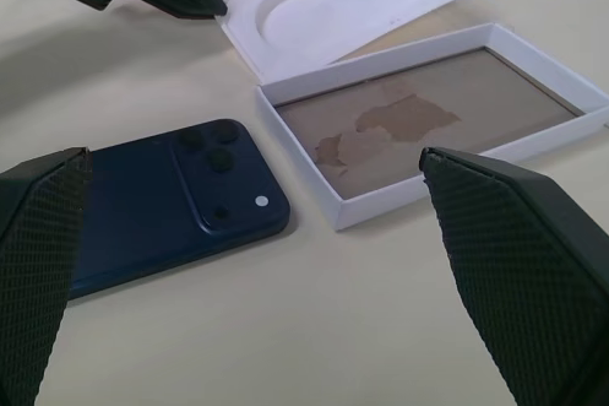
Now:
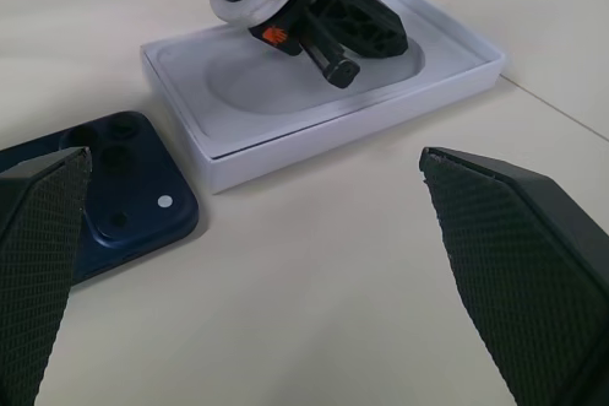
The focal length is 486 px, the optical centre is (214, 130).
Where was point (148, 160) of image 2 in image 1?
[247, 162]
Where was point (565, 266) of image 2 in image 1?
on the gripper
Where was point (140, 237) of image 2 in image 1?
[239, 230]
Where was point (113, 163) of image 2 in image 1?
[215, 163]
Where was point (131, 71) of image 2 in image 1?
[230, 81]
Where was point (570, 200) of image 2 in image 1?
on the gripper
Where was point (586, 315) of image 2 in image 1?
on the gripper
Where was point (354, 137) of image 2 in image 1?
hidden
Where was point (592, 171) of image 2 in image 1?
out of view
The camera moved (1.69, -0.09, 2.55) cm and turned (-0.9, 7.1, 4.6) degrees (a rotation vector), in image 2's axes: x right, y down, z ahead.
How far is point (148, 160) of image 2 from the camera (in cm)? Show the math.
In image 1: (247, 162)
Lens distortion: small
Corrected for the turn = (247, 162) rotated by (0.9, -7.1, -4.6) degrees = (189, 154)
Disparity in x = 189 - 148 = 41 px
Pixels from centre = 189 - 214 = -25 px
Depth = (focal length * move right - pixels from centre * move ahead) / disparity = (486 * 1.69 - (-25) * 2.55) / 41 = (821.34 - (-63.75)) / 41 = 885.09 / 41 = 21.6 cm
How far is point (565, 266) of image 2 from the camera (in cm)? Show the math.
In image 1: it moves with the camera, so can't triangulate
Estimated depth ~ 6.2 cm
